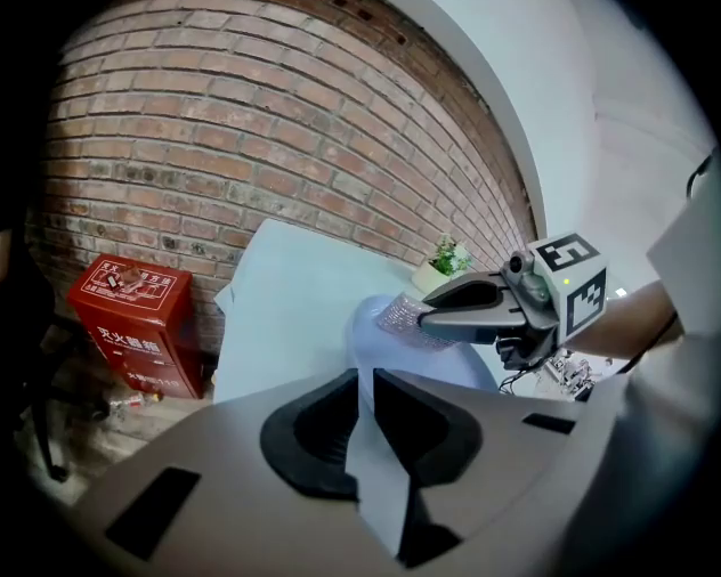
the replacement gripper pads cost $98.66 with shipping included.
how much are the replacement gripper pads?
$98.66

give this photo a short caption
robot grippers working at a white table

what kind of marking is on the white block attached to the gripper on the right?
it has black and white square marker patterns on its faces.

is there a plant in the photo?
yes, a small potted one

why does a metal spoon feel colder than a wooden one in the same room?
metal conducts heat away from your hand faster than wood does.

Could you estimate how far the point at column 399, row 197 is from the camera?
~0.502 metres

